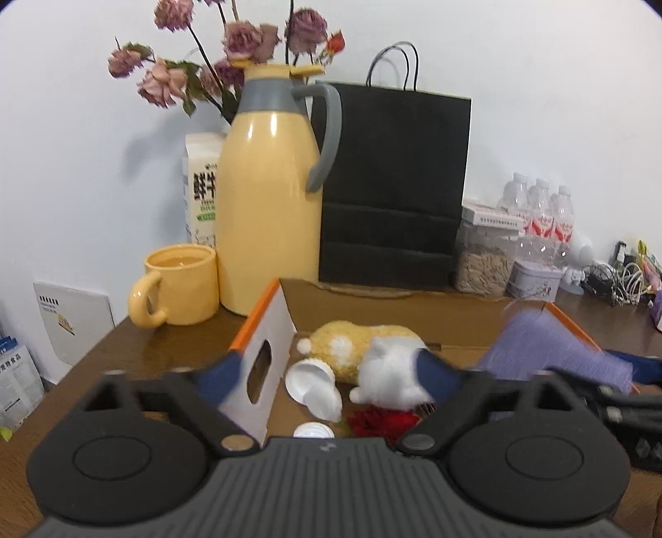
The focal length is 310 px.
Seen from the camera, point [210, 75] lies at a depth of 38.9 cm.
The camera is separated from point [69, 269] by 67.7 cm.
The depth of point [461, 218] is 46.2 cm.
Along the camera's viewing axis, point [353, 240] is 49.2 cm out.
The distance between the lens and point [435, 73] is 47.6 cm.
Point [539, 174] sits 52.7 cm from the camera.
